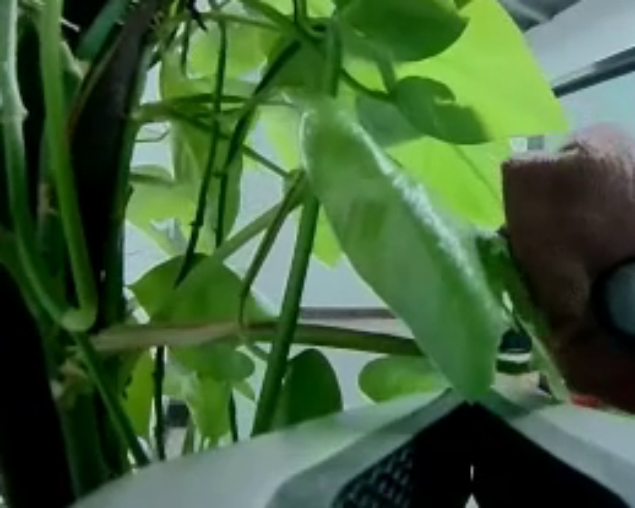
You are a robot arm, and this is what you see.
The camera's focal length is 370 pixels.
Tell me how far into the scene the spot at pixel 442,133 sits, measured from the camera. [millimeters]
about 215mm
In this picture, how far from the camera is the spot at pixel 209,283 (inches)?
about 10.1in
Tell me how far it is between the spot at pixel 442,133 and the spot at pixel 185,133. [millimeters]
about 198mm
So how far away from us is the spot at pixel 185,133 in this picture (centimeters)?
about 29.5cm
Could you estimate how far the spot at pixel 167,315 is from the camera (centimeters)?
about 26.3cm
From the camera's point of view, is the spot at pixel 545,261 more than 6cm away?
yes
